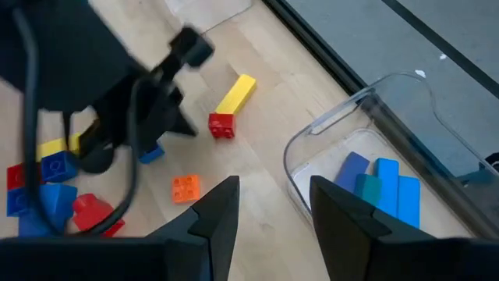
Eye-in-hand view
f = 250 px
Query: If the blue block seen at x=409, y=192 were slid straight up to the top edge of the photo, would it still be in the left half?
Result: no
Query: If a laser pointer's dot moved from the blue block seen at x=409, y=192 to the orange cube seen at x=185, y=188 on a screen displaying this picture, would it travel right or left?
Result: left
